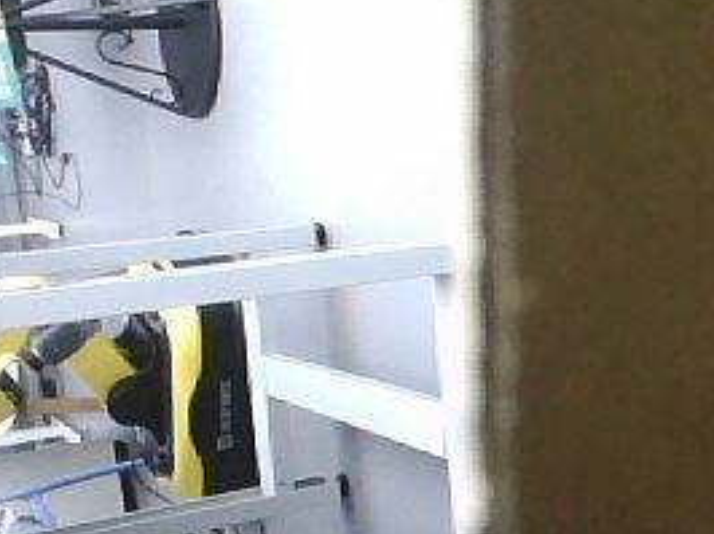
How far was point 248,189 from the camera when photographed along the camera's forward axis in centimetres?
334.6

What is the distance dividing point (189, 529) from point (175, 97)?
1.328 m

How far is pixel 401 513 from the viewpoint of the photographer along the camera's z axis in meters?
2.595

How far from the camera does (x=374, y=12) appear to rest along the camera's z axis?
8.383 ft

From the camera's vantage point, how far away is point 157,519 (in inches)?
115.89

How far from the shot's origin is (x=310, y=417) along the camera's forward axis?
299.4cm

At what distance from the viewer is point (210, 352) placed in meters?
3.320

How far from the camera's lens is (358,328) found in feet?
9.017

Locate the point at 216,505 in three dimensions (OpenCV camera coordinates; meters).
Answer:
(-0.312, 0.535, 3.006)

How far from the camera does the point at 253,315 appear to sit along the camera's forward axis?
2.995m

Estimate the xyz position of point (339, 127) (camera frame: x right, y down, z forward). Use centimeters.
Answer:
(-3.4, -29.0, 277.8)

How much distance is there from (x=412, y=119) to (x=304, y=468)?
969 mm

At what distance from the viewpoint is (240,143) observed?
11.016ft

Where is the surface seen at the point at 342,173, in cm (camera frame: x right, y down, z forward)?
(-2.9, -19.6, 278.4)
